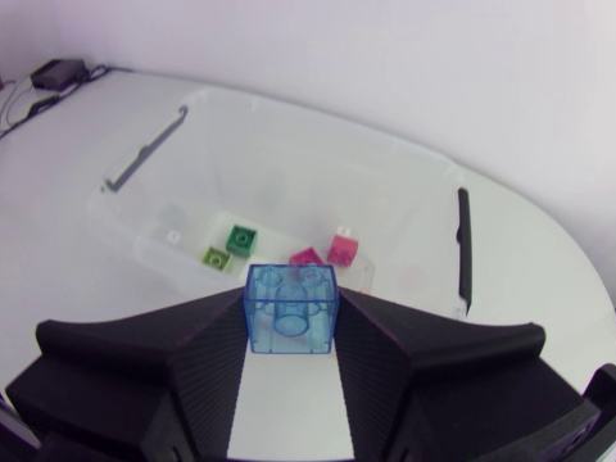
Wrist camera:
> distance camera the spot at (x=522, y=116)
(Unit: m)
0.404 m
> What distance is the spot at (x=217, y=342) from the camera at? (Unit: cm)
6.3 cm
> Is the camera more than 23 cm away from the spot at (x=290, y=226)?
Yep
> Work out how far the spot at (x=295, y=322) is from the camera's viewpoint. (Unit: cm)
9.7 cm
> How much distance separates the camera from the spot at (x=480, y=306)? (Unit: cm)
36.5 cm
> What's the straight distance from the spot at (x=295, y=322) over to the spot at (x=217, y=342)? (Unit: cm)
3.8 cm
